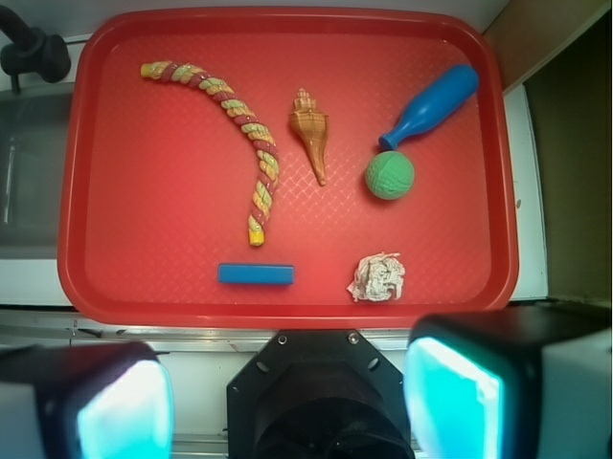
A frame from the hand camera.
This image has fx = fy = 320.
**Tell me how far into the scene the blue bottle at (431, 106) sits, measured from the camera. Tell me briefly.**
Maybe 27.8 centimetres.

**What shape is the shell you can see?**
It is a long spiral that tapers to a narrow point.

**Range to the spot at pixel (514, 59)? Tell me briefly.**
27.6 centimetres or so.

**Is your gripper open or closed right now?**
It's open.

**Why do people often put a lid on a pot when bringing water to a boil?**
The lid traps heat, so the water boils sooner.

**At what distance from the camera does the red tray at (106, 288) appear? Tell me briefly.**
Somewhere near 28.3 centimetres.

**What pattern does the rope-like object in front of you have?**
It has twisted stripes of yellow and dark red.

